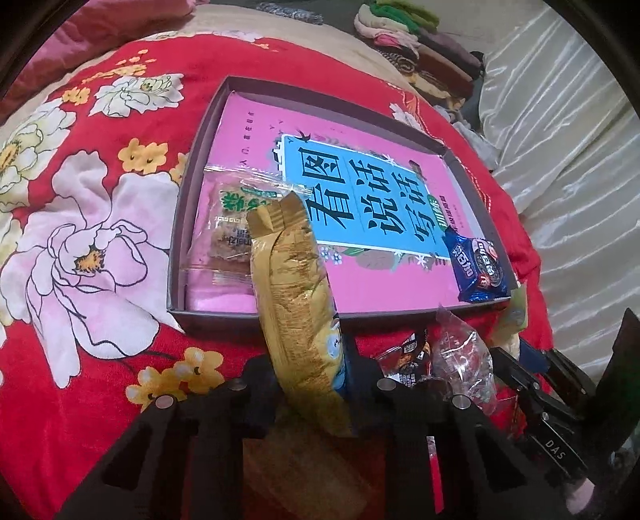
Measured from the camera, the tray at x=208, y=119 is 14 cm away.
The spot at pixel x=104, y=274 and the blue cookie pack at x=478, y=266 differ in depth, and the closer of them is the spot at pixel x=104, y=274.
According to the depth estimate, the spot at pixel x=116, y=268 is 10 cm from the camera.
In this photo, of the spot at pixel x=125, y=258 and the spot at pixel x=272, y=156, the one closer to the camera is the spot at pixel x=125, y=258.
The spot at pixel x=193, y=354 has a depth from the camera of 9 cm.
